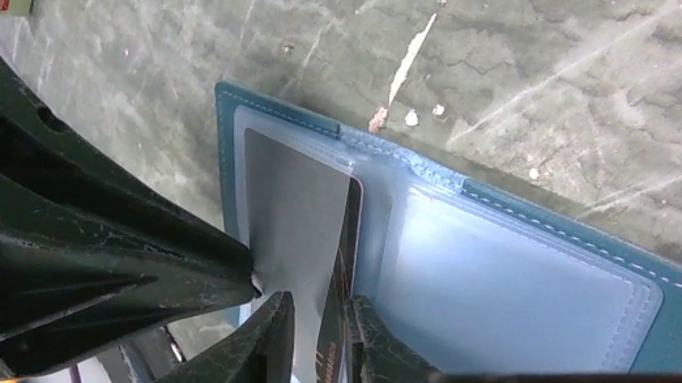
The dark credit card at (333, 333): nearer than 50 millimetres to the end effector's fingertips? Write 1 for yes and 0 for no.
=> 1
